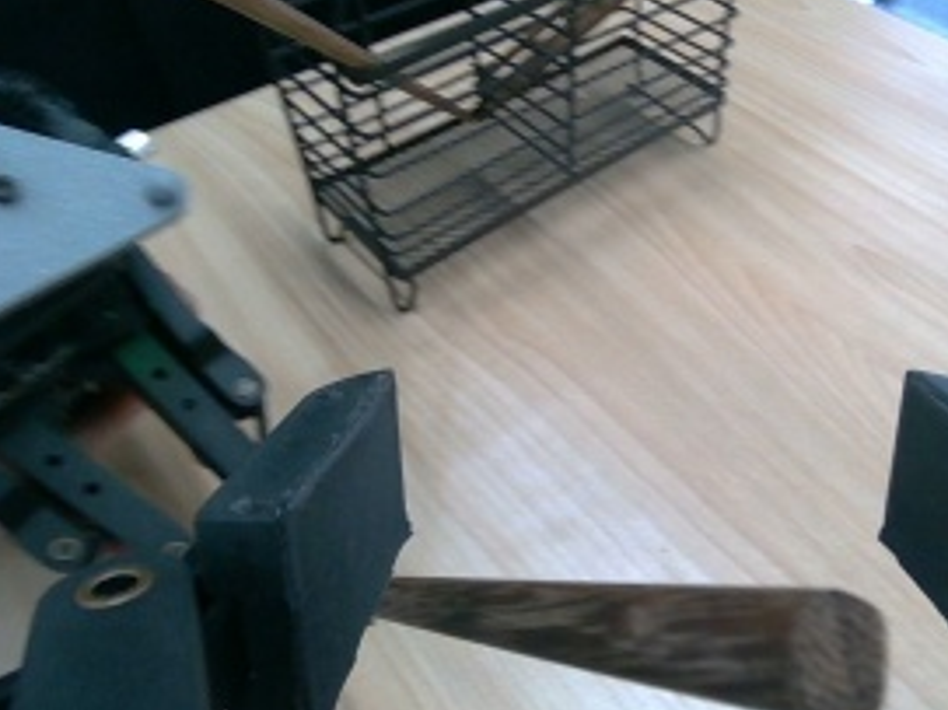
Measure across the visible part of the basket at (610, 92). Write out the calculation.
Physical size ≈ 24.0 cm
Opposite edges: (295, 134), (715, 134)
Size in pixels = 715 - 295 = 420 px
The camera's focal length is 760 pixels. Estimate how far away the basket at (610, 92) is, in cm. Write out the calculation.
Depth = focal length · physical size / size in pixels = 760 · 24.0 / 420 = 43.4 cm
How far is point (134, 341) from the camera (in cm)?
18.8
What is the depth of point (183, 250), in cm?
37.7
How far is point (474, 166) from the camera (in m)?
0.413
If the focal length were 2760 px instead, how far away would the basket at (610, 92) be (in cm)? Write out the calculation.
Depth = focal length · physical size / size in pixels = 2760 · 24.0 / 420 = 157.7 cm
